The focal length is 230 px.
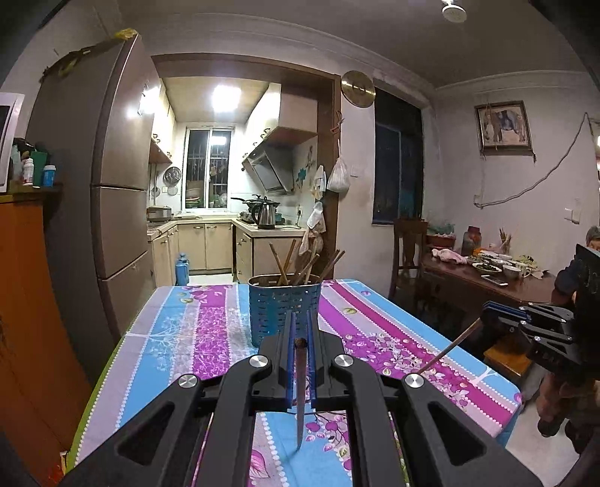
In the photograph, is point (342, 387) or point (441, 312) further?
point (441, 312)

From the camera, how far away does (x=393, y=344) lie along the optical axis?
0.483m

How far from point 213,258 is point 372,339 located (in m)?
2.972

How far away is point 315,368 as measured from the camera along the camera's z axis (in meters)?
0.079

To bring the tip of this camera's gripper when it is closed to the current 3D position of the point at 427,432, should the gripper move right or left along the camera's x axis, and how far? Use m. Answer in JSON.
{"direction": "right", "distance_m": 0.035}

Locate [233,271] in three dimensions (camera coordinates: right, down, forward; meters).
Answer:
(-0.926, 0.232, 3.172)

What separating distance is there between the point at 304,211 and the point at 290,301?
1856 mm

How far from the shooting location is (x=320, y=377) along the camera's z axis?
75 mm

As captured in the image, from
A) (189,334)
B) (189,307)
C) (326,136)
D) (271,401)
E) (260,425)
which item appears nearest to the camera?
(271,401)

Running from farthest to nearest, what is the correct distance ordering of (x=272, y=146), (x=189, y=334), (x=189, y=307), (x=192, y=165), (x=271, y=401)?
(x=192, y=165) → (x=272, y=146) → (x=189, y=307) → (x=189, y=334) → (x=271, y=401)

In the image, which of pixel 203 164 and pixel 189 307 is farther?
pixel 203 164

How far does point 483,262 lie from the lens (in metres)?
1.097

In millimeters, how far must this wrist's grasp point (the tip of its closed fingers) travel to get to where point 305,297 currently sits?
333

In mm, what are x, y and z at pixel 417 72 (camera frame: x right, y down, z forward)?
(1252, -1943, 1635)

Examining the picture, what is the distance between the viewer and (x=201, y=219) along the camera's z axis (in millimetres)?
2939

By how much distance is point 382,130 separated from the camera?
1.837m

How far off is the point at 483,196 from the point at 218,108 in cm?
334.2

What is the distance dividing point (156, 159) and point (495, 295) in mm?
3636

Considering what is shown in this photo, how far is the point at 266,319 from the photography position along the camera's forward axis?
1.468 ft

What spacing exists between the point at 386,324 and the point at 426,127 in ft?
8.271

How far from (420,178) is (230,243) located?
101.43 inches

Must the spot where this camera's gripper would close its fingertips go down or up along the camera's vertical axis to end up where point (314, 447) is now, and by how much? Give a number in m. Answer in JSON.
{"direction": "down", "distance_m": 0.224}

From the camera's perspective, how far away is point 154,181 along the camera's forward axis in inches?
112.83

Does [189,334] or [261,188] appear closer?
[189,334]

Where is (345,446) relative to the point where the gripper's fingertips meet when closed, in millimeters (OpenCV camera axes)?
(64, 227, 100)

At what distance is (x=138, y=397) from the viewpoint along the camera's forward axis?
0.259 metres

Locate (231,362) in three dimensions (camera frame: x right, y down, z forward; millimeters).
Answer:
(-133, 209, 402)
